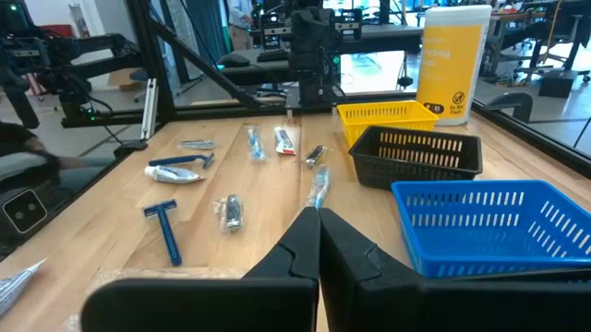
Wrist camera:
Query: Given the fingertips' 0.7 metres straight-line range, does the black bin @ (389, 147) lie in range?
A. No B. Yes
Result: B
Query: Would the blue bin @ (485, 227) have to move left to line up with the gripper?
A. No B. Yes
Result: B
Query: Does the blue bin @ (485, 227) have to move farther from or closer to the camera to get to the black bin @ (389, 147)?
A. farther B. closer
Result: A
